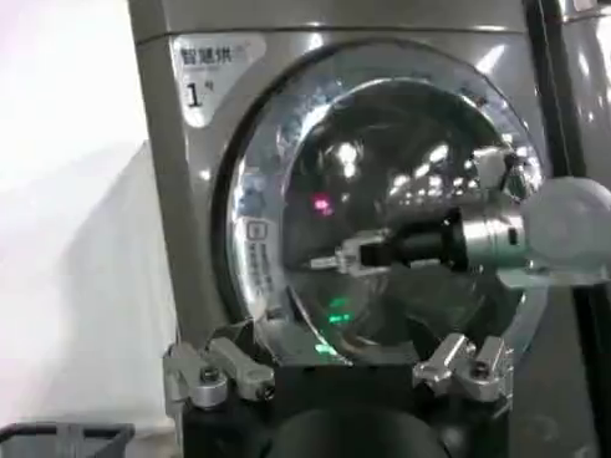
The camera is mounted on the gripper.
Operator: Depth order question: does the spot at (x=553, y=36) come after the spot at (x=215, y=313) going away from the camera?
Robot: yes
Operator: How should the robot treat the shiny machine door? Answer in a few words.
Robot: Move gently, avoid scratching it
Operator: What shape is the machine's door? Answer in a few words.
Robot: Round, like a circle
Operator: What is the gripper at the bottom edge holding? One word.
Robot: Nothing
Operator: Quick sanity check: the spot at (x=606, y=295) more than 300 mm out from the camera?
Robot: yes
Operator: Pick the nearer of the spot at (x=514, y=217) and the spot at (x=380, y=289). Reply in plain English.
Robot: Of the spot at (x=514, y=217) and the spot at (x=380, y=289), the one in front from the camera's view is the spot at (x=514, y=217).
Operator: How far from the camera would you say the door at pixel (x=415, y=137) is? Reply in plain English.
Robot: Seen from the camera, the door at pixel (x=415, y=137) lies at a depth of 655 mm.
